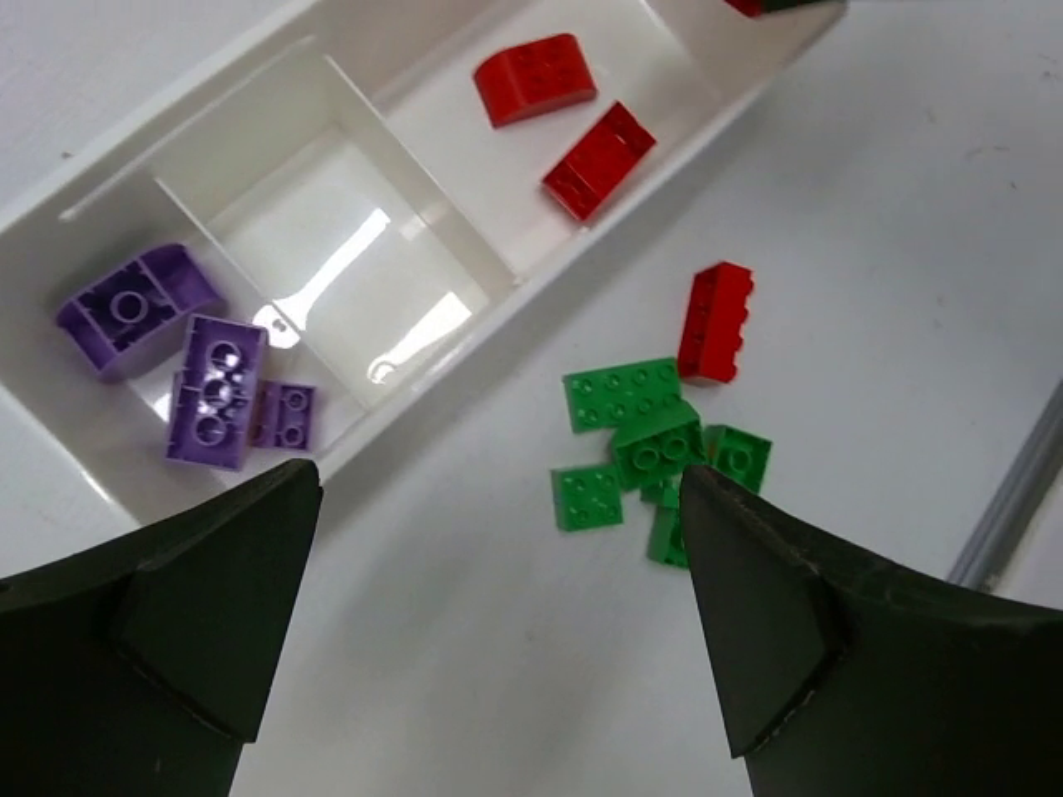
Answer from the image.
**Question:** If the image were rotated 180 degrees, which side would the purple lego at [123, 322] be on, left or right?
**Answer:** right

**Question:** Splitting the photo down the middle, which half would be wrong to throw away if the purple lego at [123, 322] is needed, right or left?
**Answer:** left

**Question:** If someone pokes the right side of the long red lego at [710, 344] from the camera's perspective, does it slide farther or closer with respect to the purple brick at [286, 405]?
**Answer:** closer

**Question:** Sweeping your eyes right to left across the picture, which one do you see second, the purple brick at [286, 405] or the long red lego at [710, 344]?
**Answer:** the purple brick

